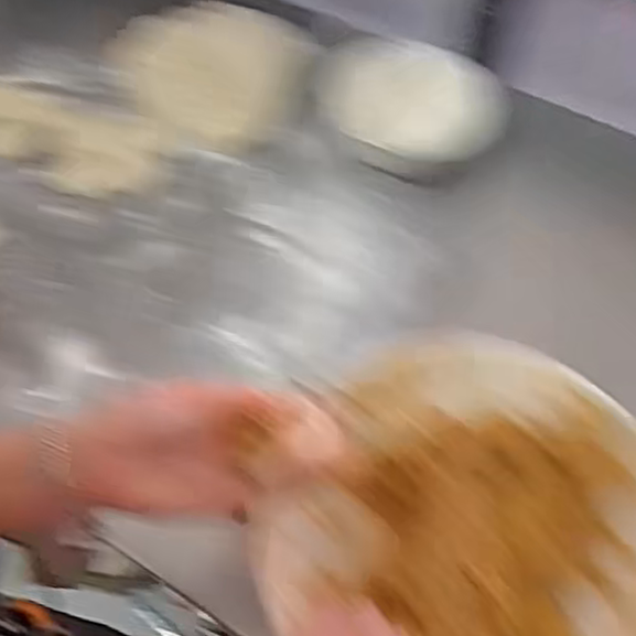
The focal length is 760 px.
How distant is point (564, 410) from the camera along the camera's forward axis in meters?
0.53

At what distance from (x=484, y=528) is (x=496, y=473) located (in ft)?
0.12

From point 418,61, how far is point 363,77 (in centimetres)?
5.3

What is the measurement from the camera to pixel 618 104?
2.723ft

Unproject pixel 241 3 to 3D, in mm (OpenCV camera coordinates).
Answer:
(-83, -341, 822)

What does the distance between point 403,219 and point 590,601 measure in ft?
1.20

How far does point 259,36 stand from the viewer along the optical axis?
77.5cm

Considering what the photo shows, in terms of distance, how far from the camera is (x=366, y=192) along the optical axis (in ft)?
2.42

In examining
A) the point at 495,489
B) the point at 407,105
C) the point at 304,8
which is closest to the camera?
the point at 495,489

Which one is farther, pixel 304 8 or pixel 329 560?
pixel 304 8

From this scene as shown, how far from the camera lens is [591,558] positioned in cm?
52.0

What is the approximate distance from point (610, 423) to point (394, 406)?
0.489 feet

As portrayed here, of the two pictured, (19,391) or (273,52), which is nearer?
(19,391)

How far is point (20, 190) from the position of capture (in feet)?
2.47

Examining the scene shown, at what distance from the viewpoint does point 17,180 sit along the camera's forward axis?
76.1cm

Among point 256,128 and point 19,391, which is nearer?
point 19,391

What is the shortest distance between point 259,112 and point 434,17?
0.24 m

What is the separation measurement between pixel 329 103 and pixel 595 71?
29.5cm

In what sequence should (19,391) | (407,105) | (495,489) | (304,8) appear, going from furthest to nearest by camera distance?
(304,8)
(407,105)
(19,391)
(495,489)

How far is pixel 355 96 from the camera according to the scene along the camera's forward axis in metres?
0.72

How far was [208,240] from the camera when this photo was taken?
70.7 cm

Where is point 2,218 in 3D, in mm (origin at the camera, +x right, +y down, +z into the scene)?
(-307, -97, 735)

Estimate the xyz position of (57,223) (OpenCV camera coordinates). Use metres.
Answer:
(-0.252, -0.092, 0.731)
